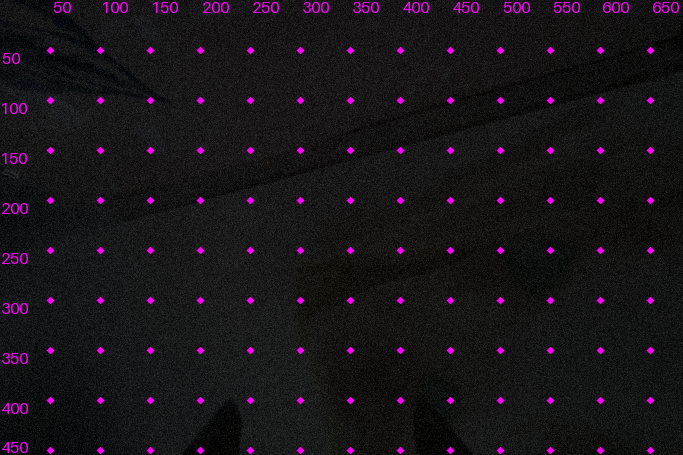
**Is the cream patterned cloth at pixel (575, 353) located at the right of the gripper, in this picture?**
Yes.

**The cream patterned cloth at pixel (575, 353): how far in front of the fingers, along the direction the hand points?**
About 23 millimetres.

